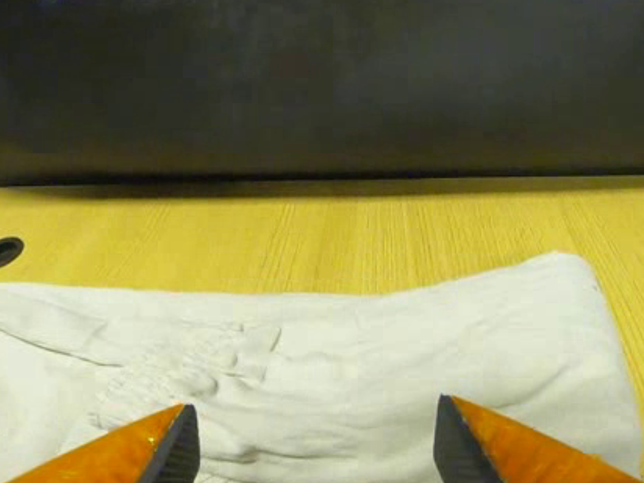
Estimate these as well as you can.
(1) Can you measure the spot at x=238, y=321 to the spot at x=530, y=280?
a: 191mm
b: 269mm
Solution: a
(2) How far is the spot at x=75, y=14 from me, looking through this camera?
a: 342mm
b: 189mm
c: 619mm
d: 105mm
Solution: a
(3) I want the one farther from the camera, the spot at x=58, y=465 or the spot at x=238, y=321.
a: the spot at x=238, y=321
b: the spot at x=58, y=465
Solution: a
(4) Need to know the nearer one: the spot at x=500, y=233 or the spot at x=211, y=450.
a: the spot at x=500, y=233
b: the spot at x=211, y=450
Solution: b
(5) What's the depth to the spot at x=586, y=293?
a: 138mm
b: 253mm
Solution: b
